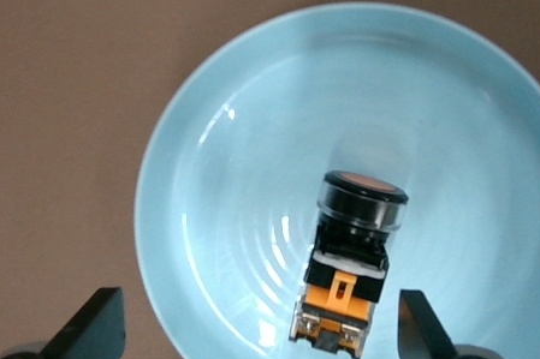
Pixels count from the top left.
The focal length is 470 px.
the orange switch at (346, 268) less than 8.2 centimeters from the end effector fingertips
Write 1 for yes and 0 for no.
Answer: 1
